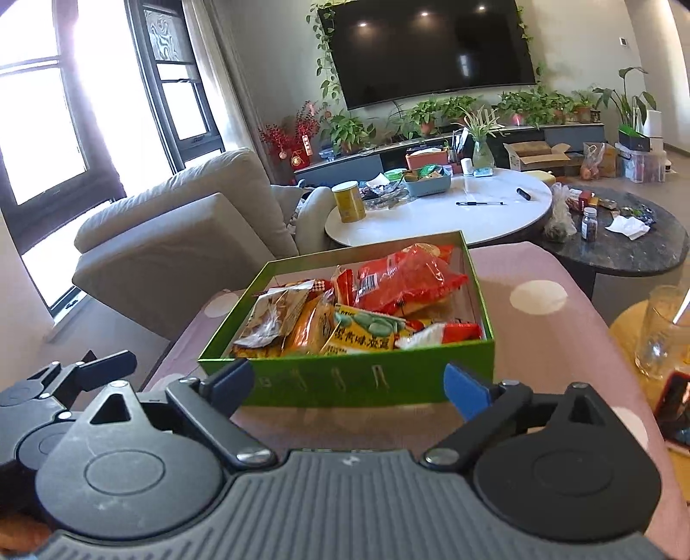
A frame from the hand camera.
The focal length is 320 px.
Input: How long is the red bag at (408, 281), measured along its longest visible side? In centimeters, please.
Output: 10 cm
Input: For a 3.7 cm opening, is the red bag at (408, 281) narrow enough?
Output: No
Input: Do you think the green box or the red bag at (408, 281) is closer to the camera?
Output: The green box
